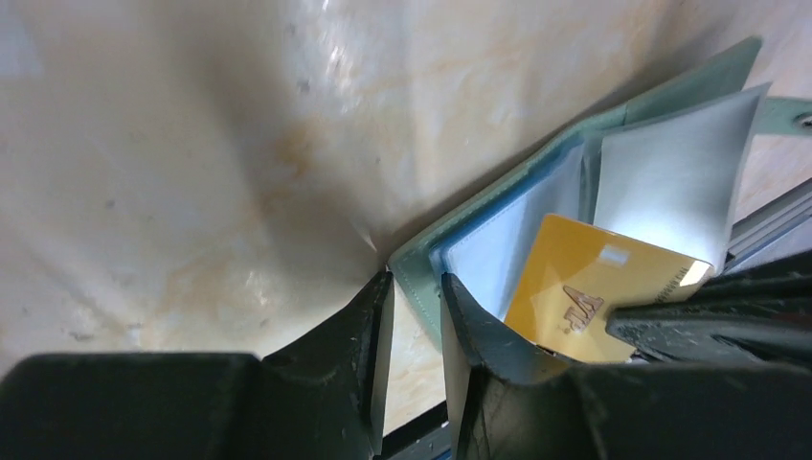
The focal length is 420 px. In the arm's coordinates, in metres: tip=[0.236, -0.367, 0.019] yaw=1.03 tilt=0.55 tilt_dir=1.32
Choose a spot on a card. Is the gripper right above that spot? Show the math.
Card: at (584, 297)
Going straight down, the gripper lands at: (408, 277)
Offset right in the image ≈ 0.064 m
Offset up in the image ≈ -0.017 m
Image right, in the arm's axes = (cos(yaw), sin(yaw)) = (cos(1.03), sin(1.03)) = (0.515, 0.857)
Image up, in the arm's axes = (-sin(yaw), cos(yaw)) = (-0.857, 0.515)
Move = offset right × image right + offset up × image up = 0.064 × (0.515, 0.857) + (-0.017) × (-0.857, 0.515) = (0.048, 0.046) m
Target = tip + move = (0.236, -0.367) + (0.048, 0.046) = (0.284, -0.321) m
Length of the move = √(0.048² + 0.046²) = 0.066 m
Lined up (within 0.02 m)? 0.066 ≥ 0.02, so no
